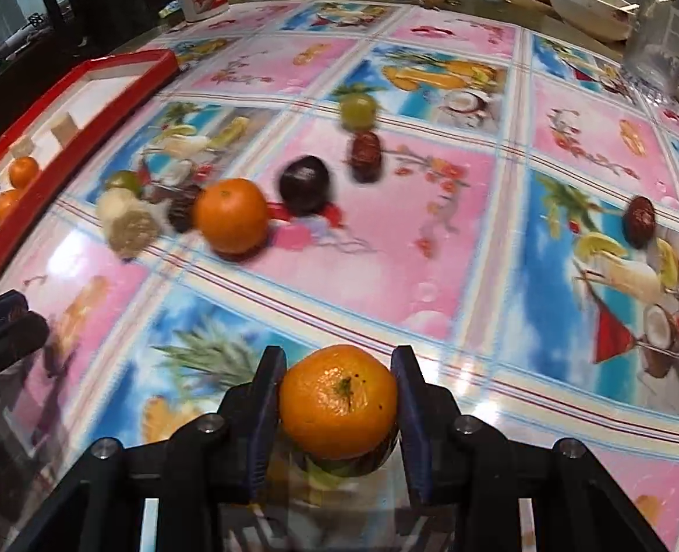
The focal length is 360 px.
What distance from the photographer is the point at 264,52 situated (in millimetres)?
308

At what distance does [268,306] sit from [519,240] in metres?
0.125

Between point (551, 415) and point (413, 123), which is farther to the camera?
point (413, 123)

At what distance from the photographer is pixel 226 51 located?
1.065ft

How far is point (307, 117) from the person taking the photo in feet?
0.753

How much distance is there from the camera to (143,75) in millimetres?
258

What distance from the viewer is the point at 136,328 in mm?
156

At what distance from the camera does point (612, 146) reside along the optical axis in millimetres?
198

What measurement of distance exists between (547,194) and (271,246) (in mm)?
155

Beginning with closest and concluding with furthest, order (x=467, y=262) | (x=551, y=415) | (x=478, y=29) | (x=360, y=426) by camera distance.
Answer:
(x=360, y=426), (x=551, y=415), (x=467, y=262), (x=478, y=29)

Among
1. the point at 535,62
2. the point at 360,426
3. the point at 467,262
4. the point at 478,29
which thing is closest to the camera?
the point at 360,426

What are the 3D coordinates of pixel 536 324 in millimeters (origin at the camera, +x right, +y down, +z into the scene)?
(86, 22, 139)

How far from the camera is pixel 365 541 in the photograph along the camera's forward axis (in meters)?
0.102

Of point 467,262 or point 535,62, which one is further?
point 535,62

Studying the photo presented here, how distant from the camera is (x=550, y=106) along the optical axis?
0.224 meters

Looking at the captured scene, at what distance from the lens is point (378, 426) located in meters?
0.091

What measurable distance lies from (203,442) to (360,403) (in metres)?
0.041

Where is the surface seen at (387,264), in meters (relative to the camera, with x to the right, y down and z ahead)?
(0.022, -0.005, 0.162)

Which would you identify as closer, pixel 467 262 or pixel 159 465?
pixel 159 465

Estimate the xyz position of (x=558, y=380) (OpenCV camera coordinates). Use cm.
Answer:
(9.1, 4.4, 12.5)

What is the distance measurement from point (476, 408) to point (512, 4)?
616mm

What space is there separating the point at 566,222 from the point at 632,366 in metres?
0.085

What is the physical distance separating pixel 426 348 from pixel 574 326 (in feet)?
0.234
